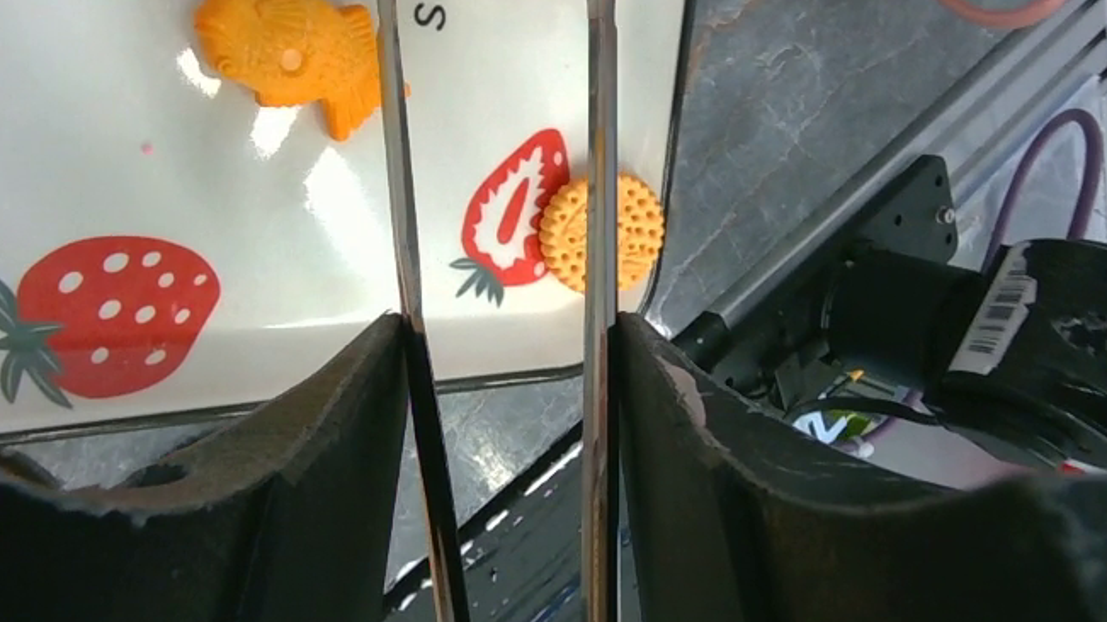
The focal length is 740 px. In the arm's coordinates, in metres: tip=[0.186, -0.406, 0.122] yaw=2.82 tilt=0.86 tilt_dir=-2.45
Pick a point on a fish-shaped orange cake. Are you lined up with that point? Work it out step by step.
Fish-shaped orange cake: at (288, 45)
Going straight down, the gripper lands at: (336, 246)
Error right in the picture: about -0.017 m
Error up in the picture: about 0.062 m
Picture right, in the arm's axes = (cos(yaw), sin(yaw)) = (cos(2.82), sin(2.82)) = (-0.949, 0.316)
Picture up, in the arm's axes = (-sin(yaw), cos(yaw)) = (-0.316, -0.949)
Move = error right * picture right + error up * picture up = -0.017 * (-0.949, 0.316) + 0.062 * (-0.316, -0.949) = (-0.003, -0.064) m
New position = tip + move = (0.186, -0.406) + (-0.003, -0.064) = (0.183, -0.470) m
Length of the move = sqrt((-0.003)^2 + (-0.064)^2) = 0.064 m
Lined up (within 0.02 m)? 0.064 >= 0.02, so no
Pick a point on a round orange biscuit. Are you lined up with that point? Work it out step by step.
Round orange biscuit: at (640, 209)
Going straight down, the gripper lands at: (336, 246)
Error right in the picture: about 0.110 m
Error up in the picture: about 0.005 m
Picture right, in the arm's axes = (cos(yaw), sin(yaw)) = (cos(2.82), sin(2.82)) = (-0.949, 0.316)
Picture up, in the arm's axes = (-sin(yaw), cos(yaw)) = (-0.316, -0.949)
Move = error right * picture right + error up * picture up = 0.110 * (-0.949, 0.316) + 0.005 * (-0.316, -0.949) = (-0.106, 0.030) m
New position = tip + move = (0.186, -0.406) + (-0.106, 0.030) = (0.080, -0.376) m
Length of the move = sqrt((-0.106)^2 + 0.030^2) = 0.110 m
Lined up (within 0.02 m)? 0.110 >= 0.02, so no
